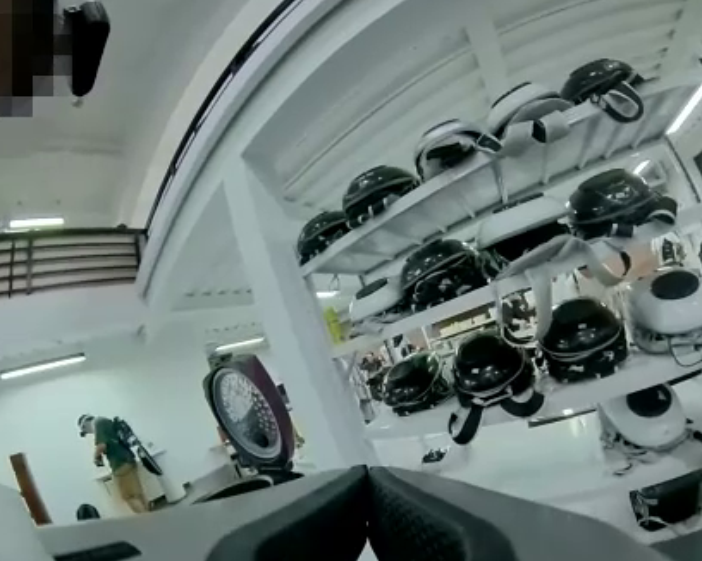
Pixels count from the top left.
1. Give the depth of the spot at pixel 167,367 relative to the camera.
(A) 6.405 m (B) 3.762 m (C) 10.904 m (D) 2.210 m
(B)
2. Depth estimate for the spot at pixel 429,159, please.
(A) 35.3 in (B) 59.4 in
(A)
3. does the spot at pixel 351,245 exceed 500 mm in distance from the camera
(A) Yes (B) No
(A)
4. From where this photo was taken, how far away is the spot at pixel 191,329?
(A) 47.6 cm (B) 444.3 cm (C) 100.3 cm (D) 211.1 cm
(B)
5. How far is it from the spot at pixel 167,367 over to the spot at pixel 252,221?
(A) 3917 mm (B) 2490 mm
(A)
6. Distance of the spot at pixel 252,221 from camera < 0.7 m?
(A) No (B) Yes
(A)
